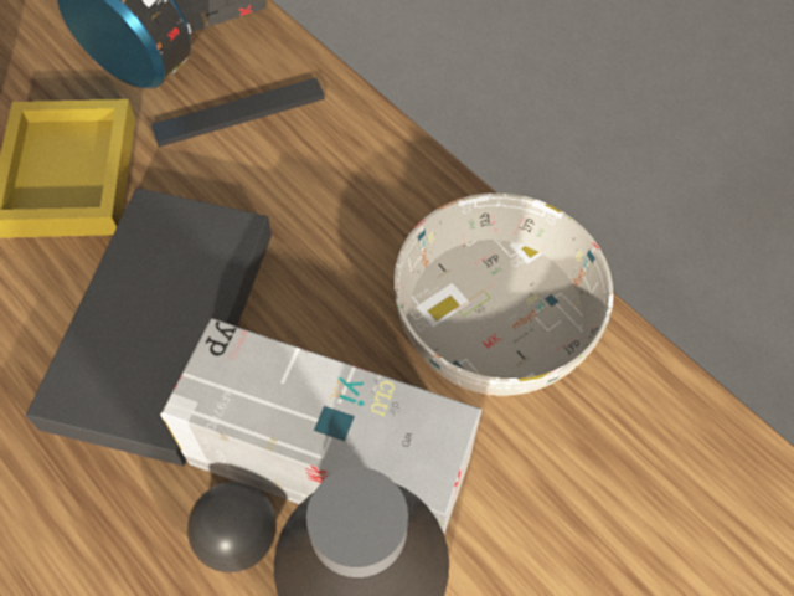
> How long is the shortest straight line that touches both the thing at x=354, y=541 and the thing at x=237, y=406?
~1.3 cm
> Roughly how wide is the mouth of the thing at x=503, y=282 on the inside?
~11.4 cm
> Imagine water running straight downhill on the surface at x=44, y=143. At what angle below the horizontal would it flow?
~0 deg
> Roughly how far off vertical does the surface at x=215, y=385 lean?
~90 deg
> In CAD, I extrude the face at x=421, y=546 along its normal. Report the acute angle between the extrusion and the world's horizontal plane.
~25 deg
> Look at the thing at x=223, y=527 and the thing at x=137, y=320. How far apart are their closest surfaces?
~2.8 cm
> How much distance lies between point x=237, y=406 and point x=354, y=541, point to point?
~16.4 cm
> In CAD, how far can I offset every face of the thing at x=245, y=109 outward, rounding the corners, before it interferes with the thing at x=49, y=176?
~1.2 cm
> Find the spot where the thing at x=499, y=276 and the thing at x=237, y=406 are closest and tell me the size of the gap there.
~2.9 cm
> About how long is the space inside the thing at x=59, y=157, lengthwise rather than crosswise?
~7.6 cm
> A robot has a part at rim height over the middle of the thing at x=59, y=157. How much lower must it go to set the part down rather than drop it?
~1.1 cm
